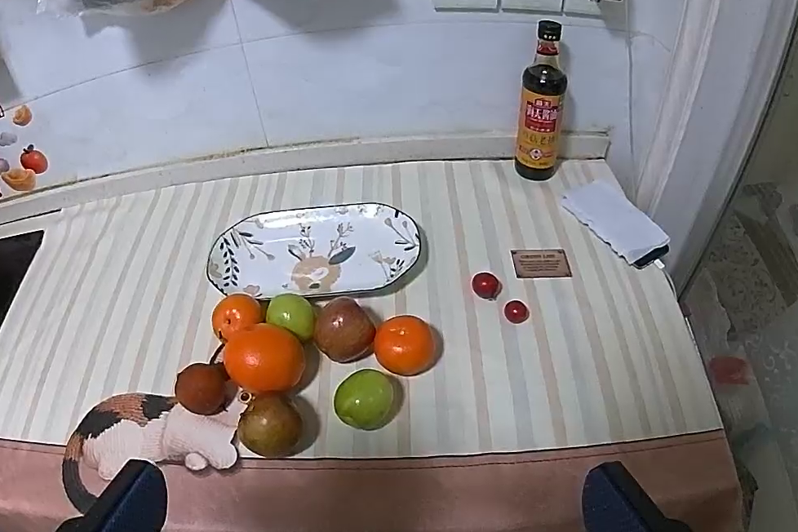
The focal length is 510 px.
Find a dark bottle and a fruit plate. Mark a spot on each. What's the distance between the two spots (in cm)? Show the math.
Dark bottle: pixel (541, 81), depth ≈ 58.6 cm
Fruit plate: pixel (333, 250), depth ≈ 64.7 cm
Difference across the image ≈ 35.4 cm
Depth difference = 64.7 − 58.6 = 6.1 cm
Total distance = √(difference across the image² + depth difference²) = √(35.4² + 6.1²) = 35.9 cm
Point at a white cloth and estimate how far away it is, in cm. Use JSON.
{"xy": [600, 206], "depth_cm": 64.8}
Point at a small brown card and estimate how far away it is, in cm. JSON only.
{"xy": [528, 262], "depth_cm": 61.5}
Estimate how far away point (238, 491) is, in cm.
47.1
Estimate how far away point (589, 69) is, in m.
0.623
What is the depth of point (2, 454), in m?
0.507
